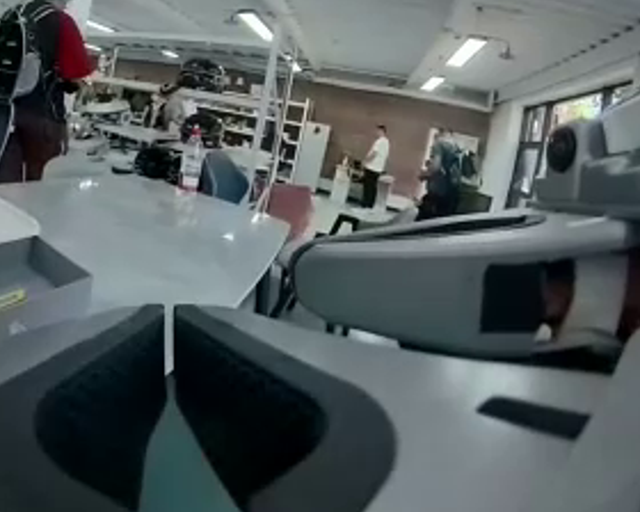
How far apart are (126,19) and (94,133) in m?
2.64

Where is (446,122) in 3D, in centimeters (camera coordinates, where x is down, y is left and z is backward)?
(-208.3, -225.1, -591.2)

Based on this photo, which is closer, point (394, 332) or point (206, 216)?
point (394, 332)

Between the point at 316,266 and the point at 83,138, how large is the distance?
334.6 cm

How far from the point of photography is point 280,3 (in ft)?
11.07

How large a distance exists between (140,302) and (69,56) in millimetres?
1290

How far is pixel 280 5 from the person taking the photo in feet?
11.21

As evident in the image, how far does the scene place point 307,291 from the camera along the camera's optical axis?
4.86 inches

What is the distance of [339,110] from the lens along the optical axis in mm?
5859

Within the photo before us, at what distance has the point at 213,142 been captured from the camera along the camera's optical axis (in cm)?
246.9

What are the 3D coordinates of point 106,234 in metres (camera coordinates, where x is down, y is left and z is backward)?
(-0.023, 0.419, -0.615)

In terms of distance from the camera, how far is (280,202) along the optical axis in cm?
309.1

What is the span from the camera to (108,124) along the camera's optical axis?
2.41 metres

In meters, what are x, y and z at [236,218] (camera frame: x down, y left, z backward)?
(-0.103, 0.233, -0.995)

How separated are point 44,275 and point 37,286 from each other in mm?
22

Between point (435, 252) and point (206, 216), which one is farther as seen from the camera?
point (206, 216)

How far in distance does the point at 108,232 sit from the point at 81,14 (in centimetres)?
302.1

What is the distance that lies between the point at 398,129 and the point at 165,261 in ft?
19.70

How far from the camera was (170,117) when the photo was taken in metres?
2.68

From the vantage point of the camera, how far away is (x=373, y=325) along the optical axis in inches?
4.49
